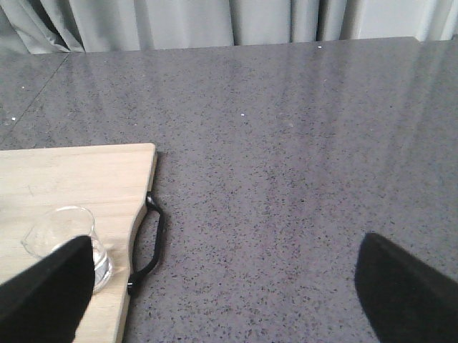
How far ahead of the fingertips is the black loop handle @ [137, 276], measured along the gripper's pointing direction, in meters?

about 0.148 m

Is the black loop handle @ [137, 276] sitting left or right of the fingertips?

left

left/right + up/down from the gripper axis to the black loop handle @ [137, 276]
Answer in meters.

left 0.078 m / down 0.123 m

